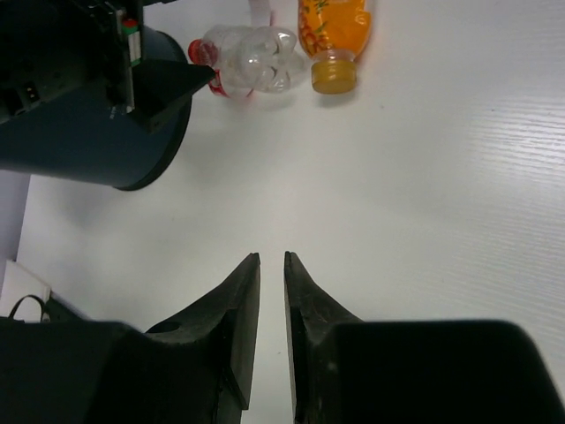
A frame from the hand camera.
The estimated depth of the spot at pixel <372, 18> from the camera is 12.6 inches.
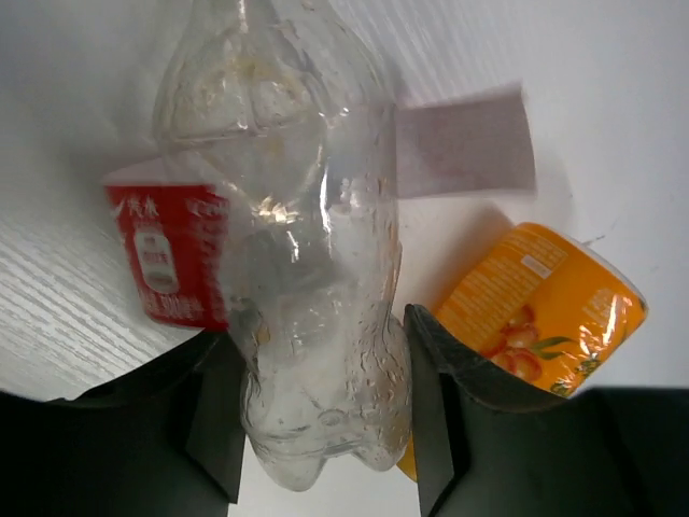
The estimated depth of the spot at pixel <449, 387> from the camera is 3.2 inches.
